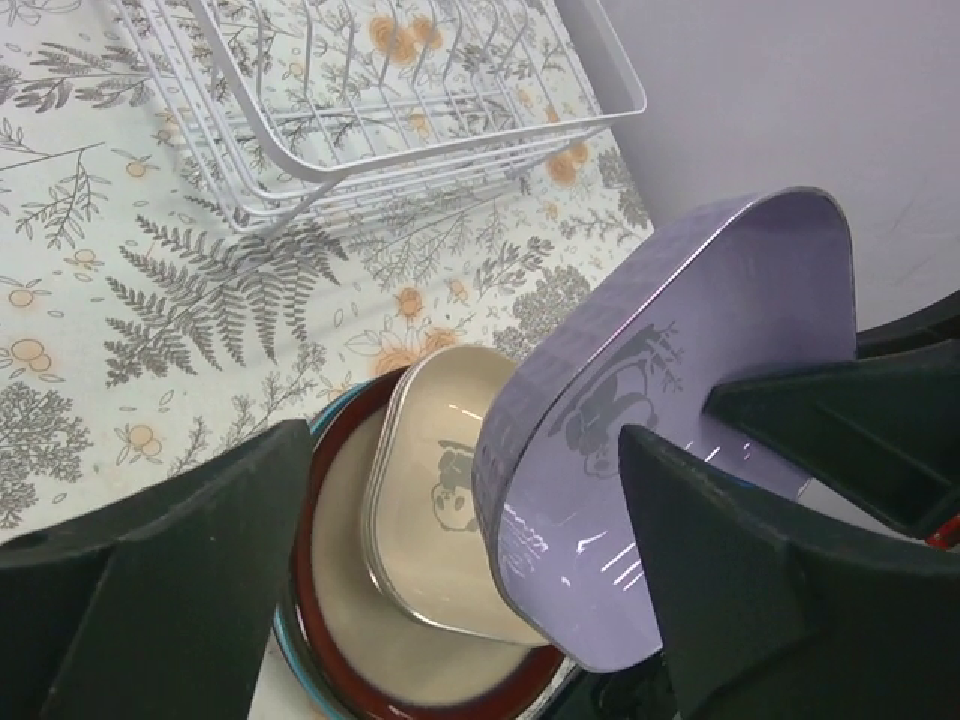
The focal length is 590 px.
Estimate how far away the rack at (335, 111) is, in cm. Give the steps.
True size ≈ 28.3 cm
Edges: (168, 117), (626, 117)
Size in pixels = 626 - 168 = 458 px
Distance from the camera = focal length × true size / size in pixels = 590 × 28.3 / 458 = 36.5 cm
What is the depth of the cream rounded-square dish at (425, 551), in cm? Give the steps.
True size ≈ 13.2 cm
Edges: (428, 357), (458, 630)
Size in pixels = √((458 - 428)² + (630 - 357)²) = 275 px
Distance from the camera = focal length × true size / size in pixels = 590 × 13.2 / 275 = 28.3 cm
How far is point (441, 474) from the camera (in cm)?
32.6
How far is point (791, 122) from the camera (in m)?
0.533
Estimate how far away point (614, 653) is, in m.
0.192
